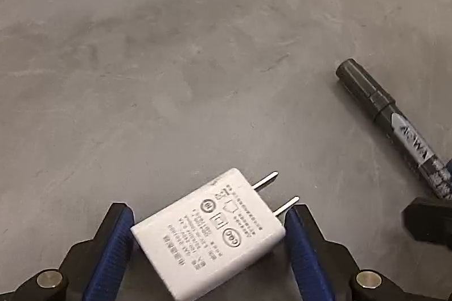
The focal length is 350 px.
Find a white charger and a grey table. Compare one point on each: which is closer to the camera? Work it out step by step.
White charger: pixel (209, 239), depth: about 10.6 cm
Grey table: pixel (95, 31), depth: about 19.3 cm
Compare the depths: 10.6 < 19.3
Closer: white charger
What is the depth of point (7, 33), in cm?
19.0
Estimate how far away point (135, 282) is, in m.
0.114
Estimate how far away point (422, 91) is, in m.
0.184
